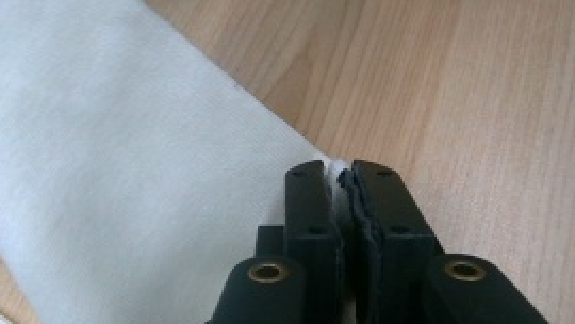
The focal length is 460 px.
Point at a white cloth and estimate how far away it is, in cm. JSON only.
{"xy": [113, 156], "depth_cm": 8.5}
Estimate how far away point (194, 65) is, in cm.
8.8
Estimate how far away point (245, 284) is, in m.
0.06
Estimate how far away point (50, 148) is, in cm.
8.1
